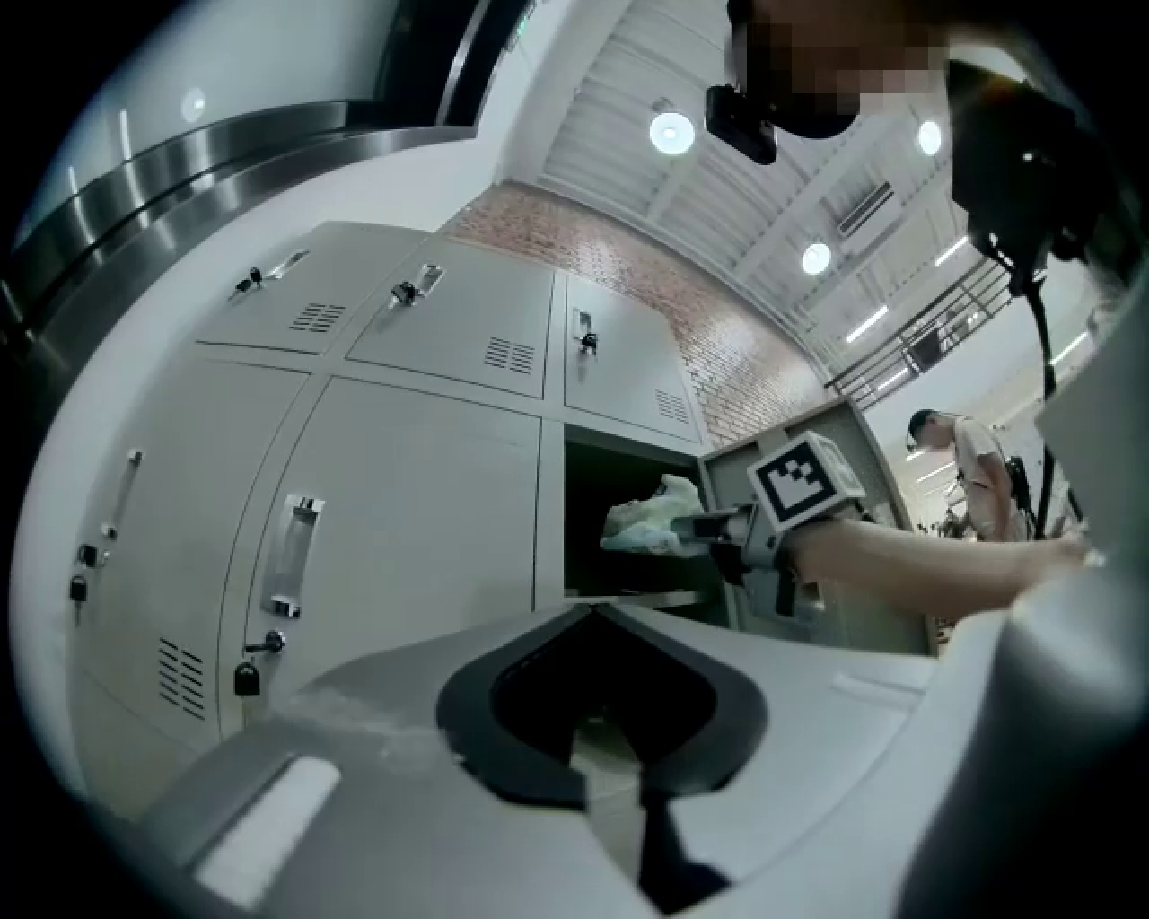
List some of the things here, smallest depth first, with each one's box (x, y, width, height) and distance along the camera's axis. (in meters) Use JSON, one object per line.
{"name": "gray metal locker", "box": [246, 379, 294, 325], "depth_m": 0.218}
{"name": "gray metal locker", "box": [348, 239, 207, 159], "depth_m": 0.381}
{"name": "gray metal locker", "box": [566, 276, 132, 167], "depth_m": 0.481}

